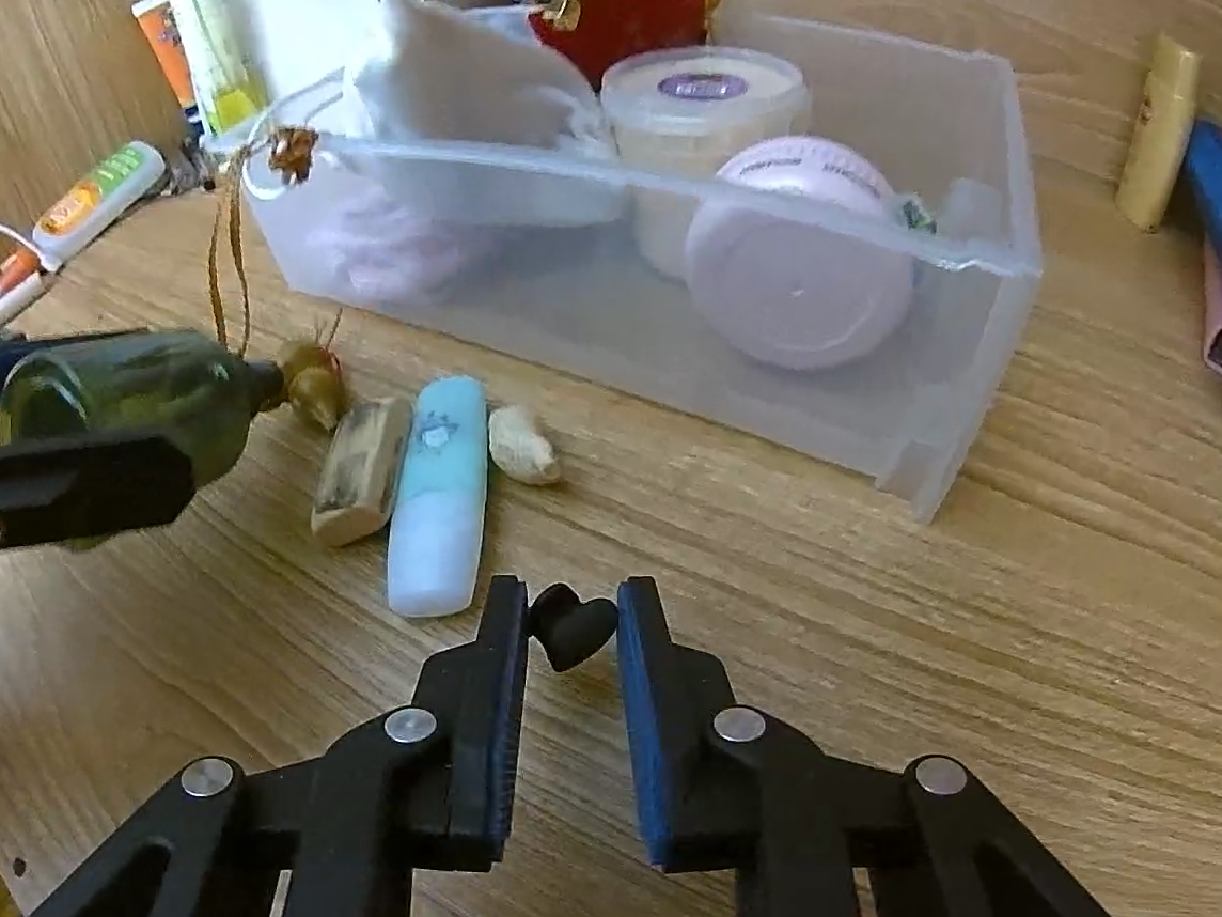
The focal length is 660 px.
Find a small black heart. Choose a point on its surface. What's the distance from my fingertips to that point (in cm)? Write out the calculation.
Where the fingertips would meet: at (571, 616), depth ≈ 12.9 cm
Small black heart: at (572, 631), depth ≈ 12.1 cm
Ahead = object depth − fingertip depth = 12.1 − 12.9 = -0.8 cm
Right of the fingertips ≈ 0.0 cm
Down from the fingertips ≈ 0.0 cm
Distance = √(ahead² + right² + down²) = √((-0.8)² + 0.0² + 0.0²) = 0.8 cm
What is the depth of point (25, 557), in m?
0.177
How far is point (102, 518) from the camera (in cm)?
9.5
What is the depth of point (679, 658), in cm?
9.6
